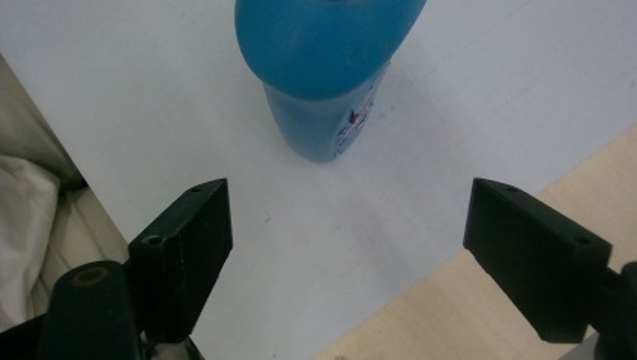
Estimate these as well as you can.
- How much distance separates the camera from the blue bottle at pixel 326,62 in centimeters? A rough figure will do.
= 9
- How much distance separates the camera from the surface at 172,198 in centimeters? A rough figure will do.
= 25
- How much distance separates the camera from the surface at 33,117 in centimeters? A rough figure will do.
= 39
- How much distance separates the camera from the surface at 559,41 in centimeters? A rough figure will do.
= 25
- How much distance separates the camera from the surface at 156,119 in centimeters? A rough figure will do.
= 26
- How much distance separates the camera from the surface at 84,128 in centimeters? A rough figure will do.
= 26
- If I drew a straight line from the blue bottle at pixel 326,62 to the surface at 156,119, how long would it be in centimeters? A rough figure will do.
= 21
